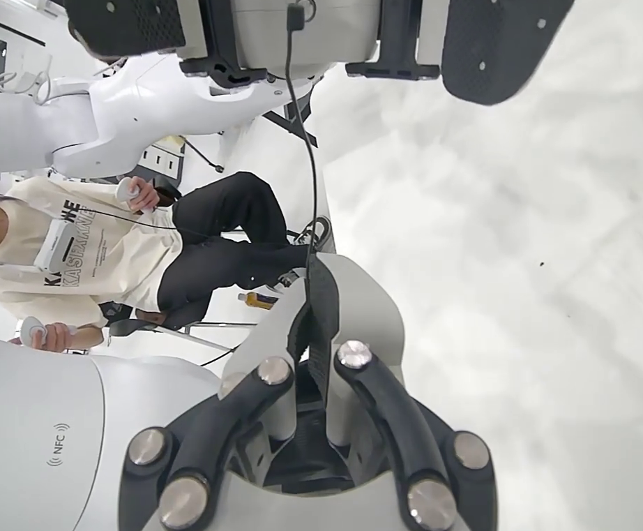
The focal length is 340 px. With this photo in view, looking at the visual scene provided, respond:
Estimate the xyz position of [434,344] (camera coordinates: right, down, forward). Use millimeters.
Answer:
(76, 56, 235)

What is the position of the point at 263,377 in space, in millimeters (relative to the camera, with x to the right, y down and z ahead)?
(-14, 27, 79)

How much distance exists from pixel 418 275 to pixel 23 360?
0.380 meters

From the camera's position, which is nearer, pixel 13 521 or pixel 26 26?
pixel 13 521

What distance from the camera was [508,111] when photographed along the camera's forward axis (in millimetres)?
226

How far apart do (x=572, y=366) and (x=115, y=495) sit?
40.6cm

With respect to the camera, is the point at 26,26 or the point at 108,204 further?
the point at 26,26

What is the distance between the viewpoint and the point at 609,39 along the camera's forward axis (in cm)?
18.3

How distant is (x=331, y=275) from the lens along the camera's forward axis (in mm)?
103

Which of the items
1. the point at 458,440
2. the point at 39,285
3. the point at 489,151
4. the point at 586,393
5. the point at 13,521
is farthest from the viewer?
the point at 39,285

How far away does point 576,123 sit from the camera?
191 mm

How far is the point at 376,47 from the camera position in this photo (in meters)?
0.135

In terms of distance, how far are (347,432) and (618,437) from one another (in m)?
0.153

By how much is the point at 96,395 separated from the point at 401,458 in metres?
0.390

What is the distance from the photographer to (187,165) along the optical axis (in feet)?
8.856

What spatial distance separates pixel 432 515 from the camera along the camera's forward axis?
0.054m

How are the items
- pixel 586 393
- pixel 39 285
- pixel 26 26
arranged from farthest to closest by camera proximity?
pixel 26 26, pixel 39 285, pixel 586 393

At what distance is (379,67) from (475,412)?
196mm

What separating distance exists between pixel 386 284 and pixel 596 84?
7.46 inches

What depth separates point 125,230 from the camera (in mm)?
994

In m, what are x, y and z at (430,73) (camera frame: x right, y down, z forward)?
(0.040, -0.072, 0.124)

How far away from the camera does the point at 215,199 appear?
0.884 m

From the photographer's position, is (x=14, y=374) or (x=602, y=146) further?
(x=14, y=374)
